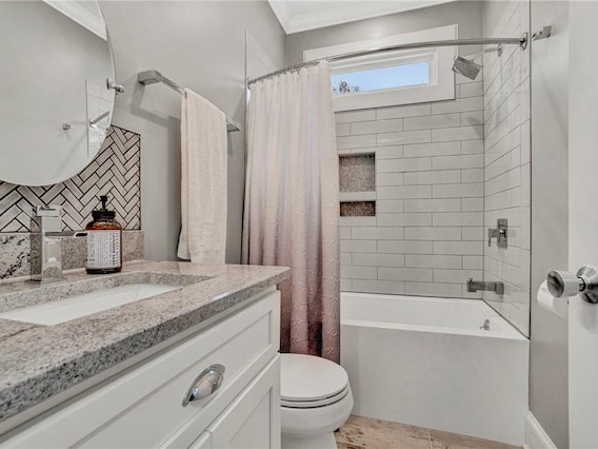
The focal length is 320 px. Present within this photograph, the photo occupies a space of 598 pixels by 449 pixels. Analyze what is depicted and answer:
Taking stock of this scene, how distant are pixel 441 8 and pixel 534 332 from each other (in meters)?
2.26

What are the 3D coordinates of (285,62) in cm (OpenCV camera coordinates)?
(-11, -137, 275)

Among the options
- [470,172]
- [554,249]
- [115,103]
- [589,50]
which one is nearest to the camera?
[589,50]

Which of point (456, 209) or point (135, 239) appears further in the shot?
point (456, 209)

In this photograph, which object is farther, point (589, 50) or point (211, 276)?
point (211, 276)

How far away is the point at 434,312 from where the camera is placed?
7.63 feet

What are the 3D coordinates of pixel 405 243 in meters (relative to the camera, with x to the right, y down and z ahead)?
(0.82, 0.15, 2.49)

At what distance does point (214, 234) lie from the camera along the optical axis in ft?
4.67

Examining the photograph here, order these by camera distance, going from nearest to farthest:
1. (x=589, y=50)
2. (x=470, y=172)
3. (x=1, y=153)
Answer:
(x=589, y=50) → (x=1, y=153) → (x=470, y=172)

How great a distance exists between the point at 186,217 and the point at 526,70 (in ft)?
5.75

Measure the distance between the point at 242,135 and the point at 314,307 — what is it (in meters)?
1.10

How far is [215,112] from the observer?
4.78 ft

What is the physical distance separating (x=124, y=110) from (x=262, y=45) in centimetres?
147

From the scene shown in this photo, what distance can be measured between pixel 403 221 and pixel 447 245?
36 centimetres

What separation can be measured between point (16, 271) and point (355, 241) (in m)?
2.15

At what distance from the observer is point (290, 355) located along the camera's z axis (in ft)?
5.24

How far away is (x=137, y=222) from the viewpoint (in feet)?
3.77

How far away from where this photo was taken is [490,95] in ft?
7.16

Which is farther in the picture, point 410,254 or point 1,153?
point 410,254

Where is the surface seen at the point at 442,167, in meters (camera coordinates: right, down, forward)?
(1.07, -0.43, 2.41)

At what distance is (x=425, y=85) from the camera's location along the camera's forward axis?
7.99ft

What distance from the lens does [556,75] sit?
1301mm

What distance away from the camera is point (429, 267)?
7.98 feet
